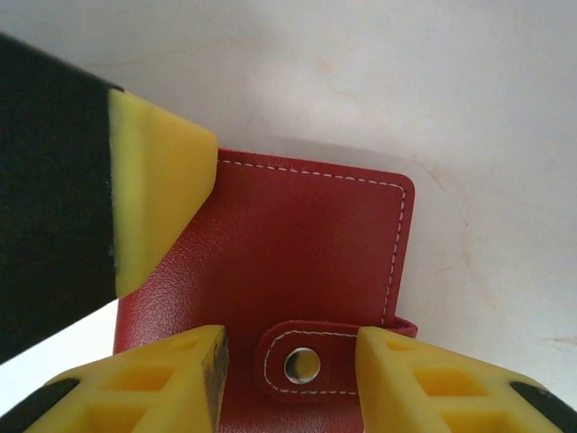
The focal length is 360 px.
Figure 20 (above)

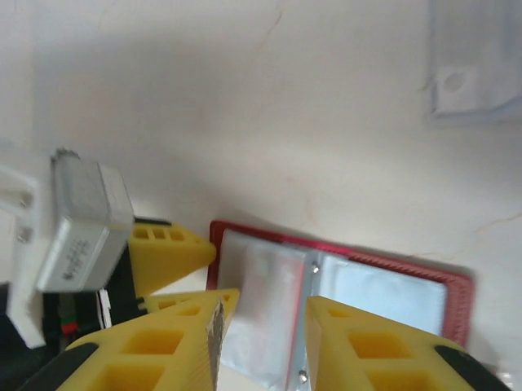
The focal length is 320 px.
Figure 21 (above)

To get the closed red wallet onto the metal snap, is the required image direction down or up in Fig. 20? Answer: down
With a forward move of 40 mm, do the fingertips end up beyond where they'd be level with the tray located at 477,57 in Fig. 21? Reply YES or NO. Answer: NO
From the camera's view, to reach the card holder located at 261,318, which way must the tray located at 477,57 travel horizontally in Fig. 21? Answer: left
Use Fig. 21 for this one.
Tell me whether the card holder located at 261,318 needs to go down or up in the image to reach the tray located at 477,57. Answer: up
